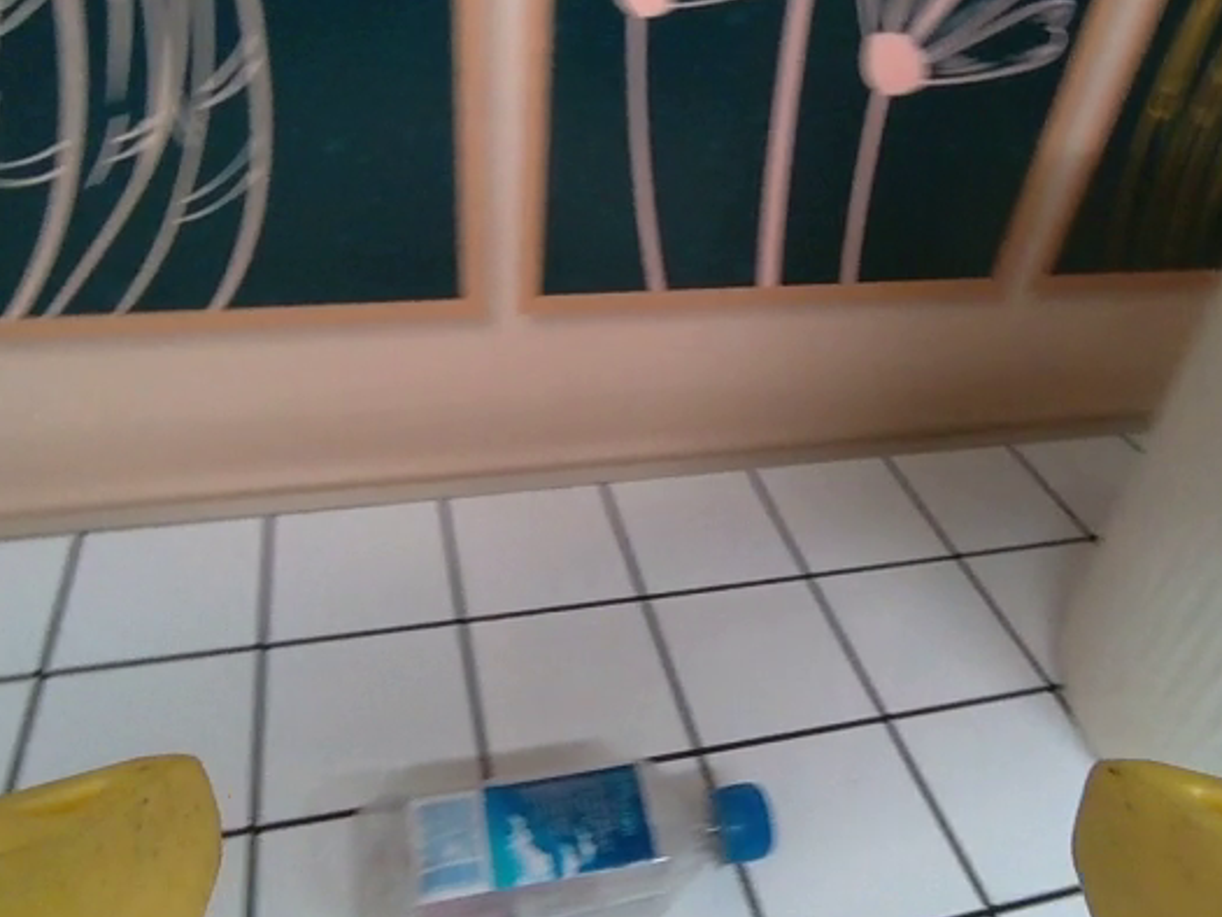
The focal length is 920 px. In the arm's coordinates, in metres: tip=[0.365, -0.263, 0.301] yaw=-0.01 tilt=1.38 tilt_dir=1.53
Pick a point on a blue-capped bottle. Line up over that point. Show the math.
Blue-capped bottle: pixel (559, 841)
Spot straight below the gripper: below the picture
Error right in the picture ≈ -0.001 m
Error up in the picture ≈ 0.133 m
Picture right, in the arm's axes = (cos(yaw), sin(yaw)) = (cos(-0.01), sin(-0.01)) = (1.000, -0.010)
Picture up, in the arm's axes = (-sin(yaw), cos(yaw)) = (0.010, 1.000)
Move = error right · picture right + error up · picture up = -0.001 · (1.000, -0.010) + 0.133 · (0.010, 1.000) = (0.000, 0.133) m
New position = tip + move = (0.365, -0.263) + (0.000, 0.133) = (0.365, -0.130) m
Distance to move = √(0.000² + 0.133²) = 0.133 m
Lined up already (within 0.02 m)? 0.133 ≥ 0.02, so no
